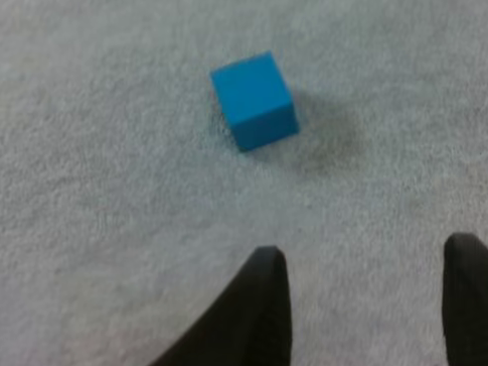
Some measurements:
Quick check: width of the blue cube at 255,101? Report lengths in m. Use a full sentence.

The real-world width of the blue cube at 255,101 is close to 0.038 metres.

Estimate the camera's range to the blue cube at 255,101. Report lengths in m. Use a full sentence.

The camera is separated from the blue cube at 255,101 by 0.333 metres.

